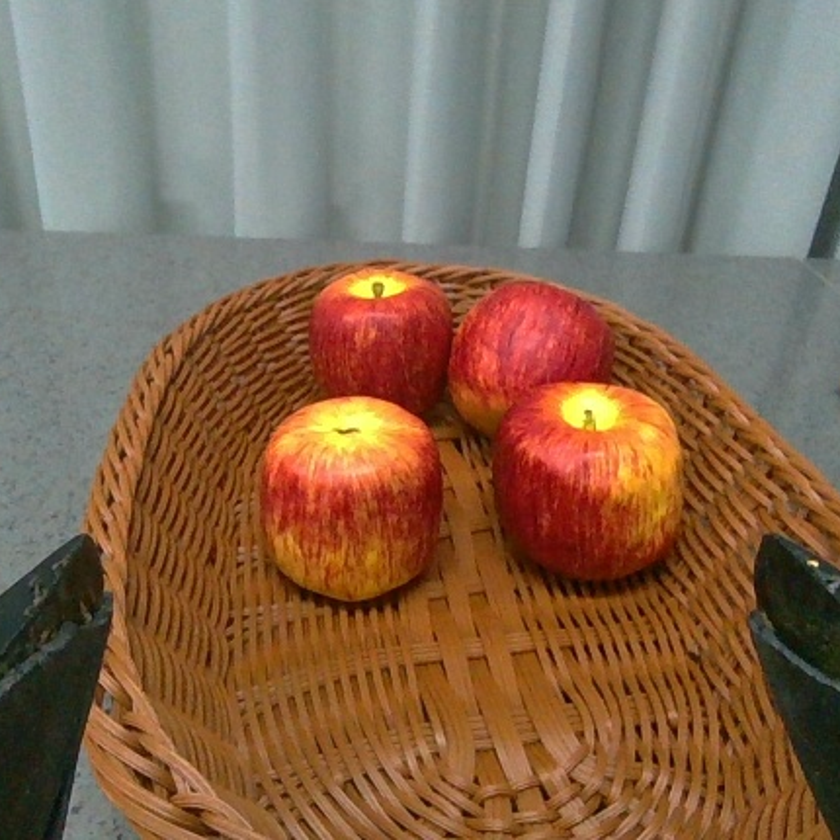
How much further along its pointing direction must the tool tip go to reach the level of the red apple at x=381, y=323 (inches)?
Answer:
9.0 inches.
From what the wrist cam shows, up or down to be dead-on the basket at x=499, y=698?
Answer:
Down.
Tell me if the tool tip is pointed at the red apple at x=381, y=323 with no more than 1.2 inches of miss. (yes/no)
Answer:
No.
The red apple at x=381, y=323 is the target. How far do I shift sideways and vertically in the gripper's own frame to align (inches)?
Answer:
Right by 0.3 inches / down by 3.0 inches.
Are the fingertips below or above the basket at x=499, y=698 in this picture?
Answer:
Above.
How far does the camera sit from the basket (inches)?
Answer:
9.8 inches.
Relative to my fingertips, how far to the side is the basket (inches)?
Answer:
Right by 1.6 inches.
